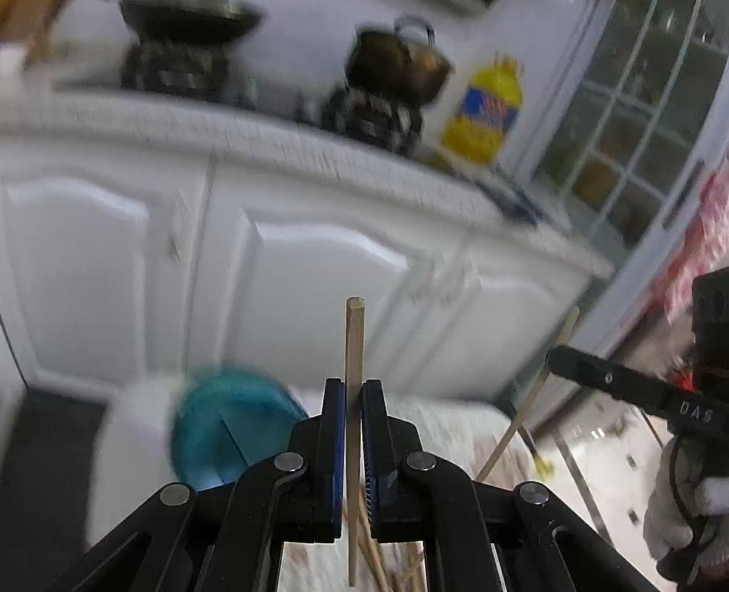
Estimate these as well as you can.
**Looking at this photo, what's the depth of point x=296, y=241, in millimeters?**
567

**depth of point x=120, y=375
Measure in millimeters.**
672

**For this photo, is point x=439, y=80 or point x=89, y=281 closer to the camera?**
point x=89, y=281

